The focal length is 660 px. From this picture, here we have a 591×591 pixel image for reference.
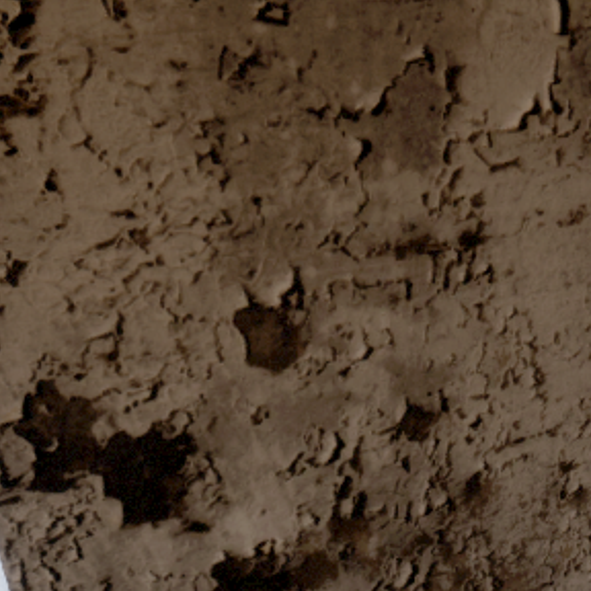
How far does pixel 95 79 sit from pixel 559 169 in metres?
0.88

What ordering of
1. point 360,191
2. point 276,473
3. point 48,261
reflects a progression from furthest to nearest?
point 276,473 > point 360,191 > point 48,261

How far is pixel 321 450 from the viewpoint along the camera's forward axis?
4.37 ft

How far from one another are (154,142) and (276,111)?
0.21 m

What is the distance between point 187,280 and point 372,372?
0.41 meters

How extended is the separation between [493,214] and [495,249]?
72mm

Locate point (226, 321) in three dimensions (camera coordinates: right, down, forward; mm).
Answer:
(-120, 50, 1232)

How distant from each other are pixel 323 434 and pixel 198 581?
0.39 m

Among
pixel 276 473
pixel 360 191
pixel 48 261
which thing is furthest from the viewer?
pixel 276 473

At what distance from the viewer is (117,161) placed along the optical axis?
1.14m

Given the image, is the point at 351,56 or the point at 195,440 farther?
the point at 195,440

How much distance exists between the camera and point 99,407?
122 centimetres

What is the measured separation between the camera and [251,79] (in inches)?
45.3

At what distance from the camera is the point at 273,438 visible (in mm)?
1303

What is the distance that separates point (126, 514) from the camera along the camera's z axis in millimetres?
1271

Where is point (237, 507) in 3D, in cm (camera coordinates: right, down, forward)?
(-11, 43, 132)

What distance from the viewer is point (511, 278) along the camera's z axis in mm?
1342

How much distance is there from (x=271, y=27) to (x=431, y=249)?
495mm

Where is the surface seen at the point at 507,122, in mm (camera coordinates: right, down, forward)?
(421, -338, 1266)

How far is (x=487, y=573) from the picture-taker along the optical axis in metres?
1.50

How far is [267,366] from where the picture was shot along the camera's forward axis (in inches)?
49.9

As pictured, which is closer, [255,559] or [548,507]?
[255,559]

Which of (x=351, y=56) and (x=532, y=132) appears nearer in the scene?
(x=351, y=56)
